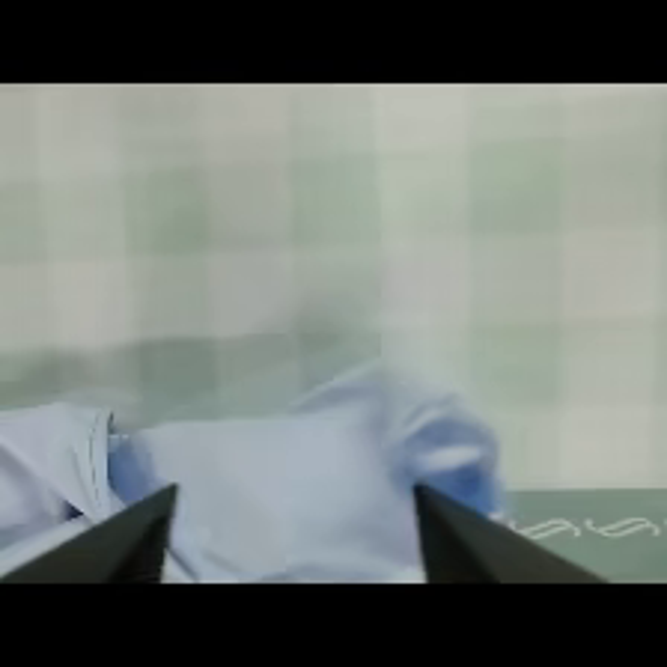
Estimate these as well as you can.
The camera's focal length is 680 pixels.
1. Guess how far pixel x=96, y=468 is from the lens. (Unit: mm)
The depth is 345 millimeters.
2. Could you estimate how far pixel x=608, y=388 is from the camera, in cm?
It's 32.0 centimeters away.
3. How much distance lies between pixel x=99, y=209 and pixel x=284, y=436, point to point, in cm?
About 14.2 centimeters, straight-line.
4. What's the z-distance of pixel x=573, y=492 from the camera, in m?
About 0.332 meters.
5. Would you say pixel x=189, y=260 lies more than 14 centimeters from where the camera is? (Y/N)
Y
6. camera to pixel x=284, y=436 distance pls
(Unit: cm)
Maybe 33.7 centimeters.
